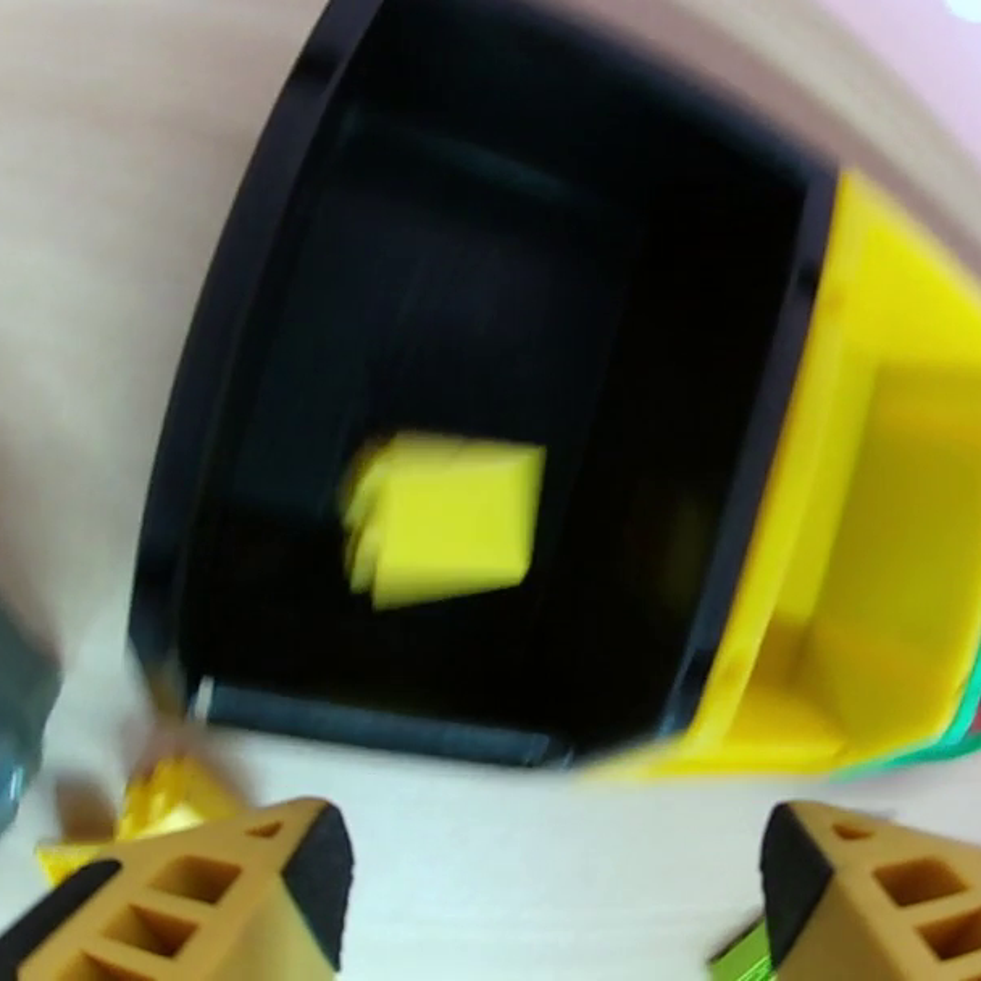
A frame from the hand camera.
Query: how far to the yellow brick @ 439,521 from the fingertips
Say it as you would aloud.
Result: nine centimetres
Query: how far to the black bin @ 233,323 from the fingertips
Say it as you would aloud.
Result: nine centimetres
